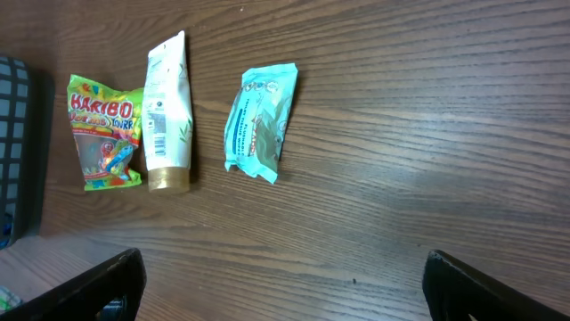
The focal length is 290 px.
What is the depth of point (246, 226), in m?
0.349
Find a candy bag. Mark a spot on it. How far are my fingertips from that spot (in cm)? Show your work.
Where the fingertips would meet: at (281, 265), depth ~ 9.5 cm
Candy bag: at (103, 108), depth ~ 43.0 cm
Forward = object depth - fingertip depth = 43.0 - 9.5 = 33.5 cm
Right of the fingertips ~ -26.8 cm
Down from the fingertips ~ -11.1 cm
Total distance = sqrt(forward**2 + right**2 + down**2) = sqrt(33.5**2 + (-26.8)**2 + (-11.1)**2) = 44.3 cm
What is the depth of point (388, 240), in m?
0.276
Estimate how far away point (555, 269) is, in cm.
22.2
